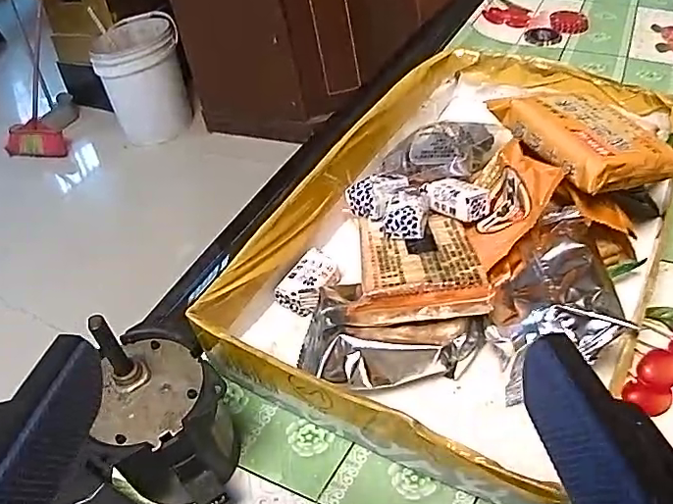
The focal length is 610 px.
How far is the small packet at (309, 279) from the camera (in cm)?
33.7
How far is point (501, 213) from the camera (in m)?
0.300
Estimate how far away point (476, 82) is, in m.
0.439
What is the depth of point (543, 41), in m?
0.526
